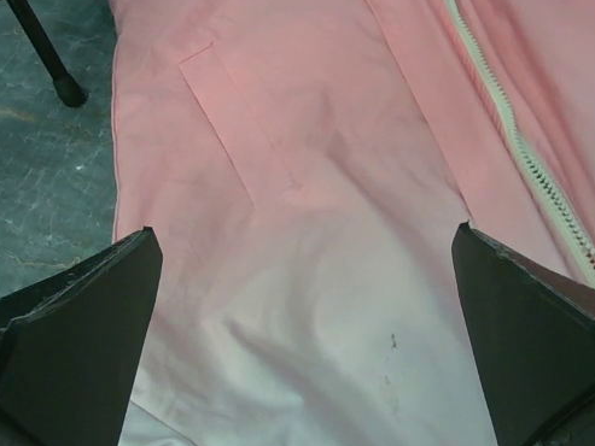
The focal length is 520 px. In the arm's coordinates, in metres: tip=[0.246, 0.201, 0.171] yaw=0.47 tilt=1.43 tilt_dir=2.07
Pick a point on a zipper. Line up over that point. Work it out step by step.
Zipper: pixel (546, 191)
Spot straight below the gripper: (369, 352)
Gap right in the image ~ 0.102 m
Gap up in the image ~ 0.079 m
Image right, in the arm's axes = (cos(yaw), sin(yaw)) = (cos(0.47), sin(0.47)) = (0.892, 0.453)
Image up, in the arm's axes = (-sin(yaw), cos(yaw)) = (-0.453, 0.892)
Move = gap right * image right + gap up * image up = 0.102 * (0.892, 0.453) + 0.079 * (-0.453, 0.892) = (0.055, 0.117) m
New position = tip + move = (0.246, 0.201) + (0.055, 0.117) = (0.301, 0.318) m
Distance to move = sqrt(0.055**2 + 0.117**2) = 0.129 m
Already lined up (within 0.02 m)? 0.129 >= 0.02, so no
